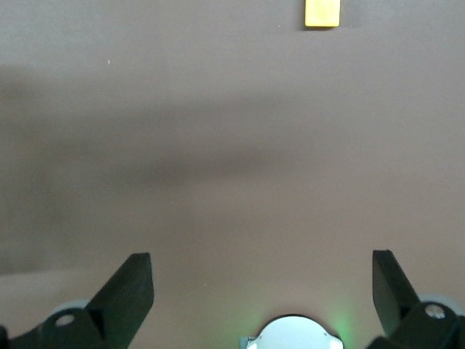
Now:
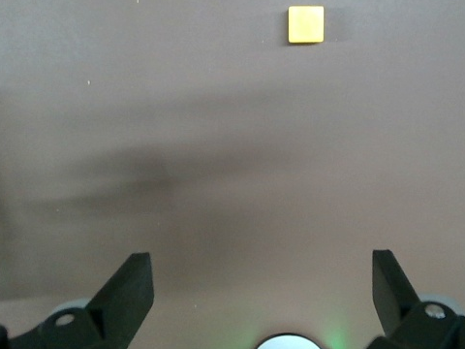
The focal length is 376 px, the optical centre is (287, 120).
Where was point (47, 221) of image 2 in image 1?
[64, 197]
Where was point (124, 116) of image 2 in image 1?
[142, 96]
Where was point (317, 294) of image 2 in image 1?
[324, 276]
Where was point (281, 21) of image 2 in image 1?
[298, 6]
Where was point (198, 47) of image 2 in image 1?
[216, 30]
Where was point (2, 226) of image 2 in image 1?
[21, 200]
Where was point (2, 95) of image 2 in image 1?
[25, 72]
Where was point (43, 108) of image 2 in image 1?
[64, 86]
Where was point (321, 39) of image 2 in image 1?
[336, 23]
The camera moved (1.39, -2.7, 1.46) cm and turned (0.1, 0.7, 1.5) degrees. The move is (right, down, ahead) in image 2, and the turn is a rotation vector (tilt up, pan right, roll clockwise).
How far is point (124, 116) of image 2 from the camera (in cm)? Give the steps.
Same point in image 1: (142, 96)
Lens distortion: small
Without the rotation = (142, 96) rotated by (-0.1, -0.7, -1.5) degrees = (136, 100)
Parallax in y = 100 - 116 = -16 px
Pixels from centre = 100 - 120 = -20 px
Depth = (focal length * move down - pixels from centre * move ahead) / parallax = (376 * (-2.7) - (-20) * 1.46) / (-16) = (-1015.2 - (-29.2)) / (-16) = -986 / (-16) = 61.6 cm
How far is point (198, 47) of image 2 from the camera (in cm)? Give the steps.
Same point in image 1: (216, 30)
Lens distortion: small
Without the rotation = (216, 30) rotated by (-0.1, -0.7, -1.5) degrees = (209, 32)
Parallax in y = 32 - 47 = -15 px
Pixels from centre = 32 - 120 = -88 px
Depth = (focal length * move down - pixels from centre * move ahead) / parallax = (376 * (-2.7) - (-88) * 1.46) / (-15) = (-1015.2 - (-128.48)) / (-15) = -886.72 / (-15) = 59.1 cm
